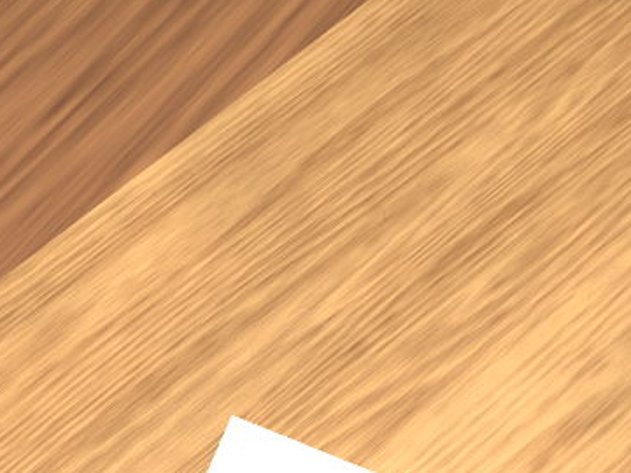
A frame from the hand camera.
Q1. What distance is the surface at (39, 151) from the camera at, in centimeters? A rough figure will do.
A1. 37 centimeters from the camera.

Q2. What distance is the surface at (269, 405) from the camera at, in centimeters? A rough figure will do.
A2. 35 centimeters from the camera.

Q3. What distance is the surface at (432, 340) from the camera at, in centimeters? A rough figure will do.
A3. 35 centimeters from the camera.

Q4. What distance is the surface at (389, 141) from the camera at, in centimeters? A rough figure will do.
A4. 37 centimeters from the camera.

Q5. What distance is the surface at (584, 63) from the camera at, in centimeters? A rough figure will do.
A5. 38 centimeters from the camera.

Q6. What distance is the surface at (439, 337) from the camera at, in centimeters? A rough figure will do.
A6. 35 centimeters from the camera.

